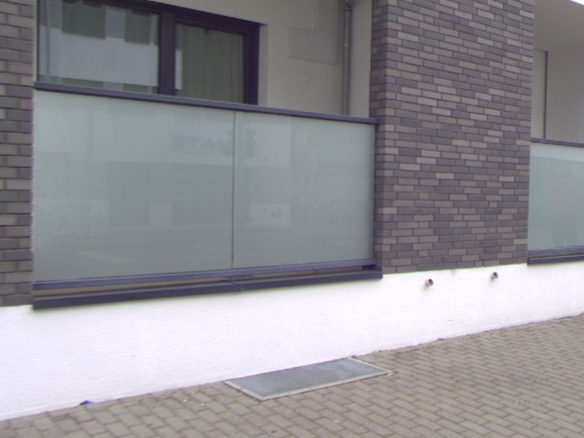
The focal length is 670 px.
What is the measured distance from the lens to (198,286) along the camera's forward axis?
444 cm

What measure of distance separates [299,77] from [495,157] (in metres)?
2.22

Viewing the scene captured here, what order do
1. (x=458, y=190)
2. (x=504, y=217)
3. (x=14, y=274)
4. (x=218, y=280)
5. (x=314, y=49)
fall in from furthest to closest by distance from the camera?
(x=314, y=49) → (x=504, y=217) → (x=458, y=190) → (x=218, y=280) → (x=14, y=274)

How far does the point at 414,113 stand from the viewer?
5532mm

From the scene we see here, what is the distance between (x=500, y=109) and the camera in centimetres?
614

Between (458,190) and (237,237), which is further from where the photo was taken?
(458,190)

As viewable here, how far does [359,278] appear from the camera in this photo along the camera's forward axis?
5335 millimetres

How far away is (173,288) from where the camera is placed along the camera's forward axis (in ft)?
14.5

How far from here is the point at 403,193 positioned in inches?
217

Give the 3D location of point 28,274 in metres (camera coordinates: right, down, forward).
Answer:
(-1.48, 0.30, 3.98)

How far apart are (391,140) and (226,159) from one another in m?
1.47

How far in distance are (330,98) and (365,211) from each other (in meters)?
2.18

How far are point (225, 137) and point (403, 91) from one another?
1.61m

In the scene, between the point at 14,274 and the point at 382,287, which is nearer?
the point at 14,274

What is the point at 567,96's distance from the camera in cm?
905

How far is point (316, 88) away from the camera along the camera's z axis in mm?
7126

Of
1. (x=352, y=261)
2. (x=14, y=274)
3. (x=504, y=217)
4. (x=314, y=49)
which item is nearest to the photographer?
(x=14, y=274)

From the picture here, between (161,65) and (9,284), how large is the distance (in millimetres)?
2977

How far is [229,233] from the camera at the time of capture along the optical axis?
474 cm

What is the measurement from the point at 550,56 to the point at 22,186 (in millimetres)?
7782

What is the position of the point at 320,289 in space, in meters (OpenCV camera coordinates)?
(0.23, 0.51, 5.10)

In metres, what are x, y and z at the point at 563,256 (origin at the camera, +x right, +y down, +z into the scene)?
(2.88, 0.38, 6.80)

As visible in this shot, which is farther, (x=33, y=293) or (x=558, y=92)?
(x=558, y=92)
